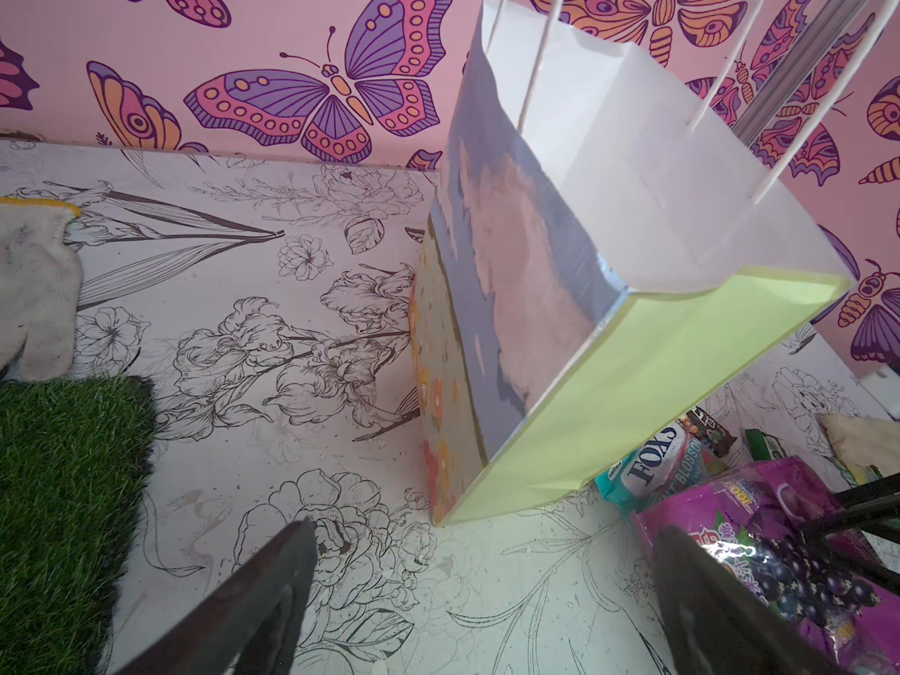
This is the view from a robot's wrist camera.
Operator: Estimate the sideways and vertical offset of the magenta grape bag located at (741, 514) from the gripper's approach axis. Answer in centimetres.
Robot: right by 18.9 cm, then down by 15.1 cm
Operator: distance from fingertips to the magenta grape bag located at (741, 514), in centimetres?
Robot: 27.5 cm
